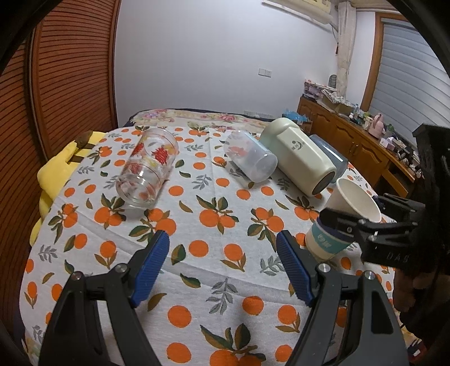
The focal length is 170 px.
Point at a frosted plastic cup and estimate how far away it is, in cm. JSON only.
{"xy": [247, 153], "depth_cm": 25.6}
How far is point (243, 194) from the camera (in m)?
0.248
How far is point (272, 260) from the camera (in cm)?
17.3
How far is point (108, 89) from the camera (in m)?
0.828
